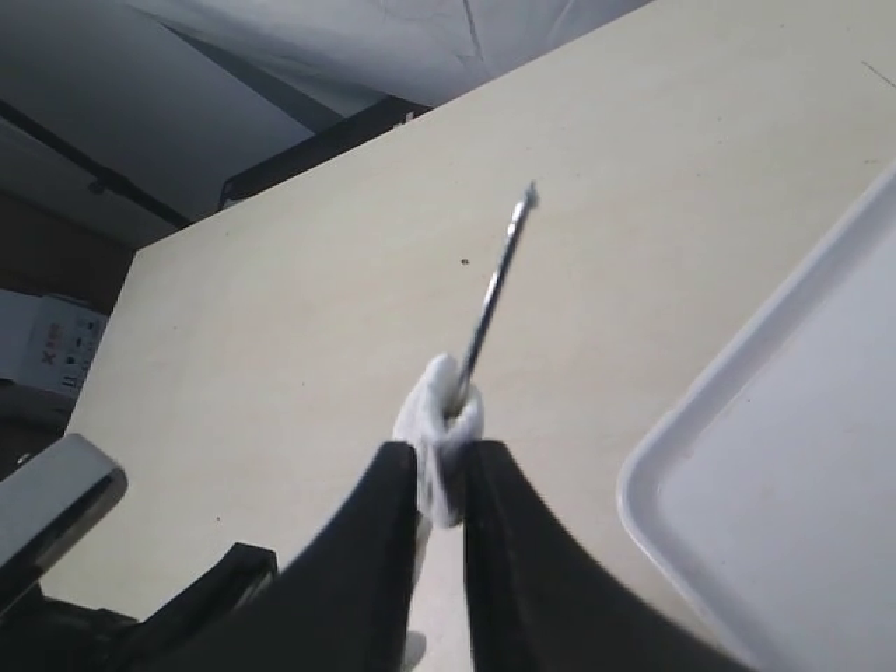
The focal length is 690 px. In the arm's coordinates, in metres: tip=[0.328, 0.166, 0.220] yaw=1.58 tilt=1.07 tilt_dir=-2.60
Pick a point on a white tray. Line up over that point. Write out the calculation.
White tray: pixel (758, 496)
Going straight down, the gripper lands at: (841, 604)
Error right in the picture ≈ -0.024 m
Error up in the picture ≈ 0.046 m
Picture right, in the arm's axes = (cos(yaw), sin(yaw)) = (cos(1.58), sin(1.58)) = (-0.009, 1.000)
Picture up, in the arm's axes = (-sin(yaw), cos(yaw)) = (-1.000, -0.009)
Move = error right * picture right + error up * picture up = -0.024 * (-0.009, 1.000) + 0.046 * (-1.000, -0.009) = (-0.046, -0.024) m
Goal = tip + move = (0.328, 0.166) + (-0.046, -0.024) = (0.282, 0.142) m
Length of the move = sqrt((-0.046)^2 + (-0.024)^2) = 0.052 m
Lined up before the move (within 0.02 m)? 0.052 >= 0.02, so no
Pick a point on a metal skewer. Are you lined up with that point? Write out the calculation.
Metal skewer: pixel (529, 189)
Going straight down, the gripper lands at: (841, 604)
Error right in the picture ≈ -0.139 m
Error up in the picture ≈ 0.285 m
Picture right, in the arm's axes = (cos(yaw), sin(yaw)) = (cos(1.58), sin(1.58)) = (-0.009, 1.000)
Picture up, in the arm's axes = (-sin(yaw), cos(yaw)) = (-1.000, -0.009)
Move = error right * picture right + error up * picture up = -0.139 * (-0.009, 1.000) + 0.285 * (-1.000, -0.009) = (-0.284, -0.142) m
Goal = tip + move = (0.328, 0.166) + (-0.284, -0.142) = (0.044, 0.024) m
Length of the move = sqrt((-0.284)^2 + (-0.142)^2) = 0.318 m
Lined up (within 0.02 m)? 0.318 >= 0.02, so no
